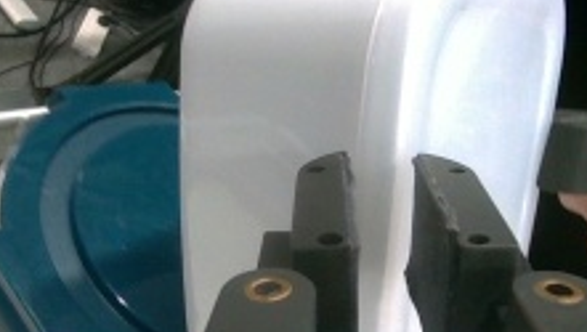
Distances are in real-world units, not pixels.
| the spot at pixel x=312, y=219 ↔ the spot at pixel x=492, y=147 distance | 10.9 cm |
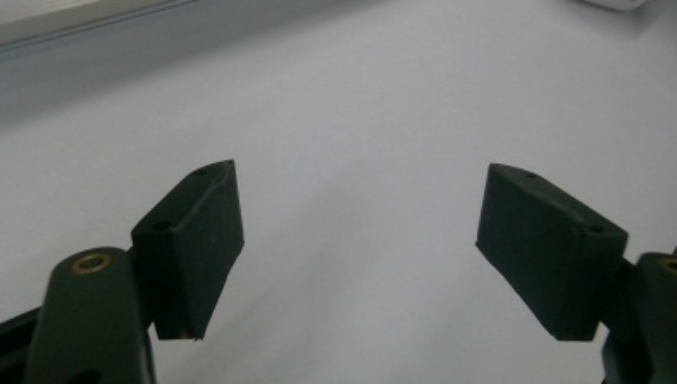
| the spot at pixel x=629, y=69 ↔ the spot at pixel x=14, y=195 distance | 42.6 cm |
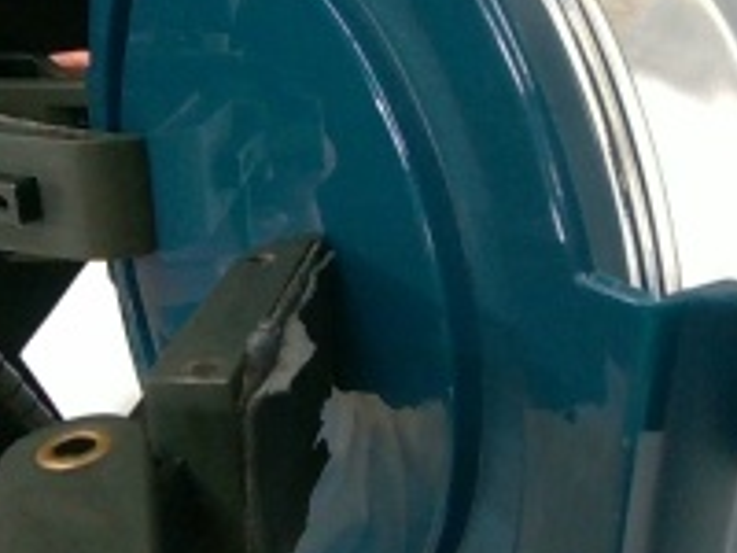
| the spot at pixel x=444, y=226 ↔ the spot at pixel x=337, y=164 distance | 2.0 cm |
